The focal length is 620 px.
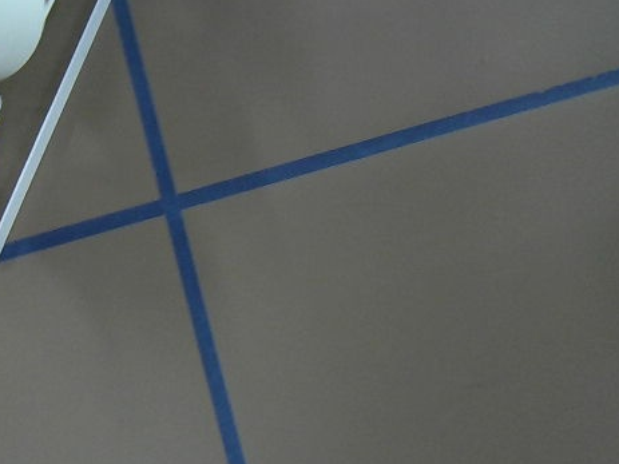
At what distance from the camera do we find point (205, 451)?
14.49 inches

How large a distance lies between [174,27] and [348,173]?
0.140 metres

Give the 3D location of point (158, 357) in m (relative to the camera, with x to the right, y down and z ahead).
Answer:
(-0.090, 0.075, 0.369)

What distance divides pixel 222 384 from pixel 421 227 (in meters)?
0.151

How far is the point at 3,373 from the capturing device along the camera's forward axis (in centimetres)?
36.5

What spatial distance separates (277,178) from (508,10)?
177mm

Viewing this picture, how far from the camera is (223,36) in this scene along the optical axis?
37.8 cm

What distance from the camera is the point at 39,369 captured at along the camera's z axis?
1.200ft

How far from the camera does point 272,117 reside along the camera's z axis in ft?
1.237

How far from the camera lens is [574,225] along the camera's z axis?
0.382 meters

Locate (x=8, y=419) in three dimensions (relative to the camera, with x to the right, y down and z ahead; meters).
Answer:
(-0.178, 0.111, 0.364)

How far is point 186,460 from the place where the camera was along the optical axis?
36.7 cm

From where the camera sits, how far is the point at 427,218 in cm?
37.9

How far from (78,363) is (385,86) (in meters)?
0.249

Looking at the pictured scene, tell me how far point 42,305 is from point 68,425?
73 mm

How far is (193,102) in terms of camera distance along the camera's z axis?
37.6cm

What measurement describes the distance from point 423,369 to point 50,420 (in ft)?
0.731

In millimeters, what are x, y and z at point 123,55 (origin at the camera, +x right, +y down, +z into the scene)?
(-114, -108, 374)
